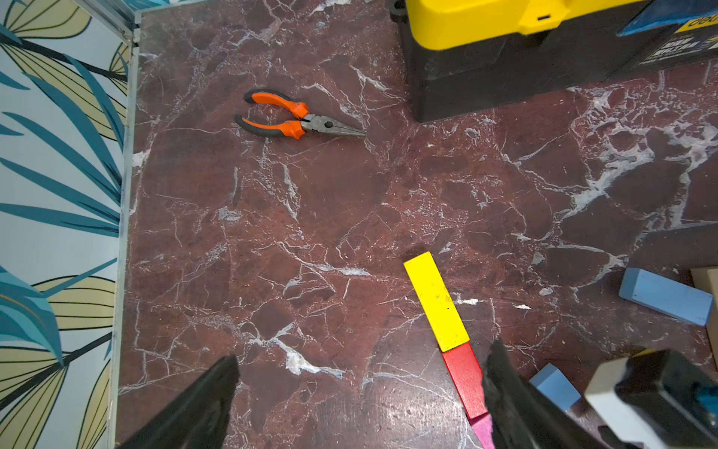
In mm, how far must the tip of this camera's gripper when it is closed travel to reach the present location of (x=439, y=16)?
174

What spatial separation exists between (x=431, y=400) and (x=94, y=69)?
60.8 cm

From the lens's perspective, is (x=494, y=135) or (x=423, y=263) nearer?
(x=423, y=263)

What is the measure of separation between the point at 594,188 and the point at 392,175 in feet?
0.695

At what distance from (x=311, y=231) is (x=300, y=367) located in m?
0.142

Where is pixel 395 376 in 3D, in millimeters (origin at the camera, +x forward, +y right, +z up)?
(266, 39, -151)

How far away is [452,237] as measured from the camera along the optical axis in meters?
0.276

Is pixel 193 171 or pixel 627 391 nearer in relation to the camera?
pixel 627 391

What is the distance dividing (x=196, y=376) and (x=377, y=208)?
27.8 cm

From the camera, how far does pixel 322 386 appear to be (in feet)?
0.896

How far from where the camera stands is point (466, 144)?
286 millimetres

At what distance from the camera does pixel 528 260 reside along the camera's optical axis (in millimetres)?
264

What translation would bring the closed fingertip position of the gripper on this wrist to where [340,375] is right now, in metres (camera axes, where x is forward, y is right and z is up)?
(0.177, -0.020, -0.103)

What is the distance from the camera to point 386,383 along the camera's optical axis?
0.266 m

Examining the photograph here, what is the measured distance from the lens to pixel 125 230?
0.330 meters

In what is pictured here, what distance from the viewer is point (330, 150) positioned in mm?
305

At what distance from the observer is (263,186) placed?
1.017 ft

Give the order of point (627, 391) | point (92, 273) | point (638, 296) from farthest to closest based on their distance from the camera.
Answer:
1. point (92, 273)
2. point (638, 296)
3. point (627, 391)

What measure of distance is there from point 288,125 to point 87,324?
36.8 centimetres

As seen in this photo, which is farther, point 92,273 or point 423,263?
point 92,273

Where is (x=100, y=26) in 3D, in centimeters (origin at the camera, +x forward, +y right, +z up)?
(38.0, -39.1, 28.0)

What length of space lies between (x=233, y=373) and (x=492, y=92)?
11.56 inches

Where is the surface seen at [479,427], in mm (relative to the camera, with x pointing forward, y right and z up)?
(237, 114, -181)

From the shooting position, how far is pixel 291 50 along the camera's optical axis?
1.078ft

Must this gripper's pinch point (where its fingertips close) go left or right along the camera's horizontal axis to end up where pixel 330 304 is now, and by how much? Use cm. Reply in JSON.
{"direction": "left", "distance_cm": 3.2}

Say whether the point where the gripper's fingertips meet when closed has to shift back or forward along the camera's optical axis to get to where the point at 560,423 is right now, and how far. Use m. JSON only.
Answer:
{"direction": "back", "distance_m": 0.033}

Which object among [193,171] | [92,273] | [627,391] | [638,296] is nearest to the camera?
[627,391]
